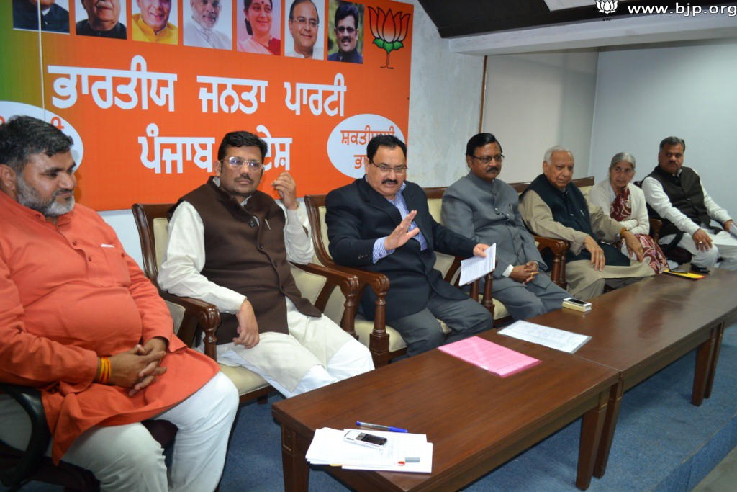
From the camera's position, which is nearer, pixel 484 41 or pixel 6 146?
pixel 6 146

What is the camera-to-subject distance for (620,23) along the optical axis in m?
3.29

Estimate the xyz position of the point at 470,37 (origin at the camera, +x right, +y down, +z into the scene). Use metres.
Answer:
(0.72, -1.47, 3.97)

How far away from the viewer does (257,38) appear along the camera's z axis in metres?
3.04

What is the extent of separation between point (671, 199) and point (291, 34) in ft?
10.7

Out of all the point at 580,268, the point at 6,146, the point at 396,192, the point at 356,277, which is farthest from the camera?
the point at 580,268

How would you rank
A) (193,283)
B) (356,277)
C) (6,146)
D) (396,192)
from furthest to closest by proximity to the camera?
(396,192), (356,277), (193,283), (6,146)

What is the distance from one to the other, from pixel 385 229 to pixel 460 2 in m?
1.90

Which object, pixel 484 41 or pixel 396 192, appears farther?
pixel 484 41

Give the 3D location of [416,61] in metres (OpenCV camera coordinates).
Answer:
(0.33, -1.27, 3.89)

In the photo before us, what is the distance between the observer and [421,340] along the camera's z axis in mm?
2514

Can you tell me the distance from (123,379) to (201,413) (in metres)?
0.25

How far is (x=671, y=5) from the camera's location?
3.09m

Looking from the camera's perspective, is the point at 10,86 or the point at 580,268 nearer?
the point at 10,86

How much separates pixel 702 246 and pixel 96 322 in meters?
4.16

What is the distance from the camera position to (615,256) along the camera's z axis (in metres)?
3.54

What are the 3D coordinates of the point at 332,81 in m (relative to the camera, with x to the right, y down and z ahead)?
(-0.22, -1.00, 3.43)

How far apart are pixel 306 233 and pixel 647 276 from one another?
7.27 ft

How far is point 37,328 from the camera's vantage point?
62.2 inches

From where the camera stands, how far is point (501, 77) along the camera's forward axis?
448 cm

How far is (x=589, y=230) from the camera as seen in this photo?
12.1ft

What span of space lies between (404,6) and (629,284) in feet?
7.52

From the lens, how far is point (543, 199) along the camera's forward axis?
3523 millimetres
